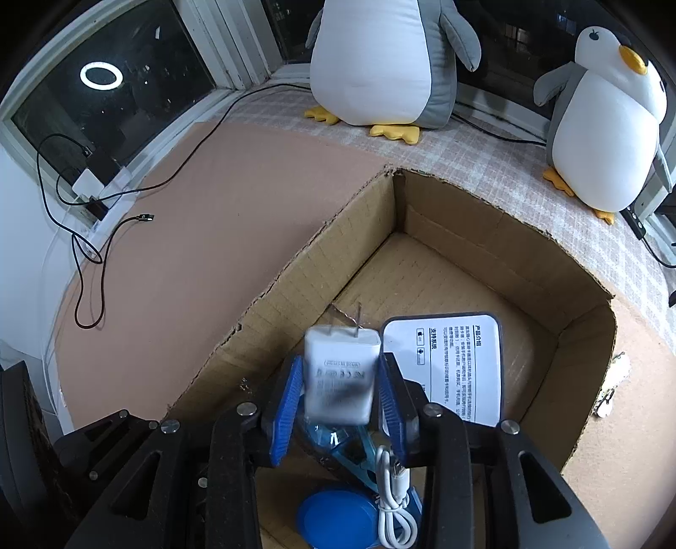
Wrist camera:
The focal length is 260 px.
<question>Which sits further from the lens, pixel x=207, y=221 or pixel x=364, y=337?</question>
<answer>pixel x=207, y=221</answer>
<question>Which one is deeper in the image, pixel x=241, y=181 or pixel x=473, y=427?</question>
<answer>pixel x=241, y=181</answer>
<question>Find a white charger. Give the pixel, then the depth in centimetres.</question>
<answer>x=340, y=376, 11.6 centimetres</answer>
